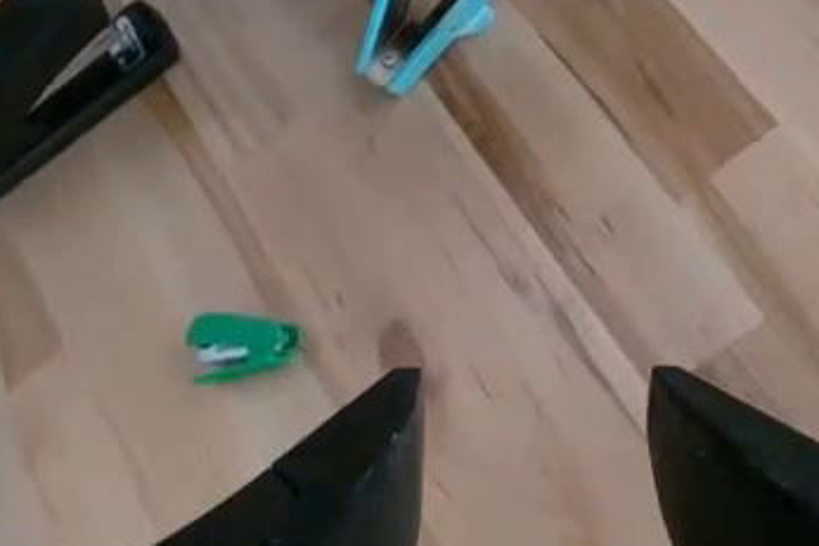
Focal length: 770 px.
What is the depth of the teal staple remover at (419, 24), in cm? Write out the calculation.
Physical span ≈ 4.4 cm
Edge pixels: (370, 21), (486, 29)
Span in pixels = sqrt((486 - 370)^2 + (29 - 21)^2) = 116 px
Distance = focal length * physical span / span in pixels = 770 * 4.4 / 116 = 29.2 cm
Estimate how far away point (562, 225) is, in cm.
27.4
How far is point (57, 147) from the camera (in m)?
0.332
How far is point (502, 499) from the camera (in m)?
0.262
